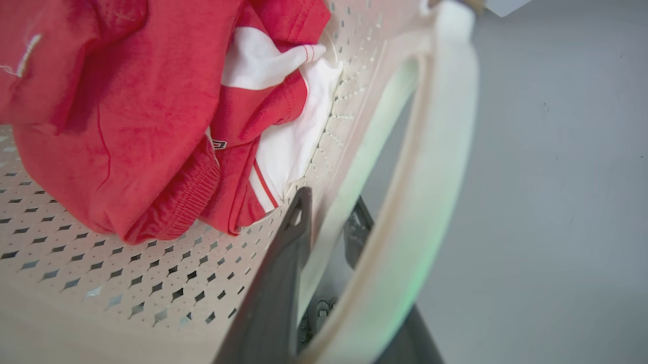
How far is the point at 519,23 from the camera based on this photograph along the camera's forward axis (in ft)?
1.299

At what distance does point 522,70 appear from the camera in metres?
0.397

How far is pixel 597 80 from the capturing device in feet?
1.328

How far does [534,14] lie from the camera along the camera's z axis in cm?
39.5

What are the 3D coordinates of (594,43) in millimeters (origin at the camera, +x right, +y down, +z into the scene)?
(476, -238, 403)

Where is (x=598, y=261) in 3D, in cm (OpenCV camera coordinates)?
(47.6, 14.0, 40.2)

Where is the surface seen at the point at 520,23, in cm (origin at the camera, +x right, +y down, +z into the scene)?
(33.0, -26.0, 39.6)

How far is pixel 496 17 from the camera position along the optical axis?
1.259ft

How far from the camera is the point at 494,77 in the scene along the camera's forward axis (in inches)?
15.51

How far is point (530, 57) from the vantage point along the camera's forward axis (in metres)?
0.399

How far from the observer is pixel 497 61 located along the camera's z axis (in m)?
0.398

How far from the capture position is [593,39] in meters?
0.402
